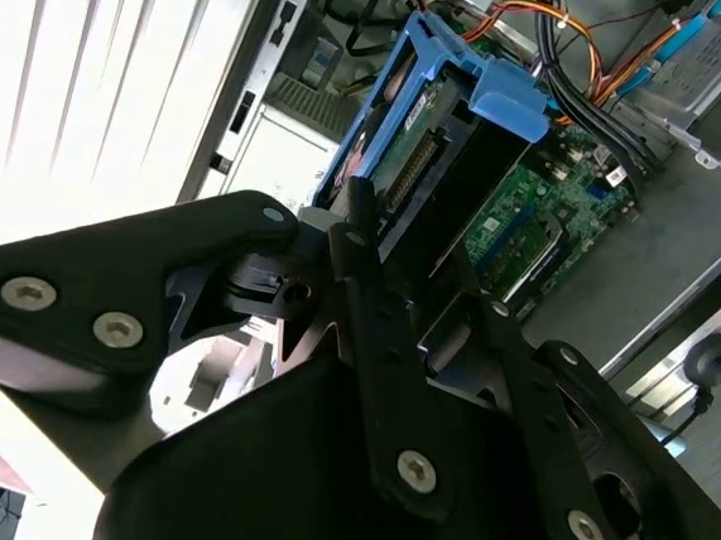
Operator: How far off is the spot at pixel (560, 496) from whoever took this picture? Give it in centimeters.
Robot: 7.2 centimeters
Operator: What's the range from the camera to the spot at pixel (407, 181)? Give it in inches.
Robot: 5.3 inches
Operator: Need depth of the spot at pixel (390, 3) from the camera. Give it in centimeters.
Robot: 39.7 centimeters
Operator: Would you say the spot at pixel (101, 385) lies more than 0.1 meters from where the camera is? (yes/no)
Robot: no
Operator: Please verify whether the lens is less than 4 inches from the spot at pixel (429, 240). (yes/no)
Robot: no
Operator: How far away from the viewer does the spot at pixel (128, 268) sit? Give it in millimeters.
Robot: 78 millimeters
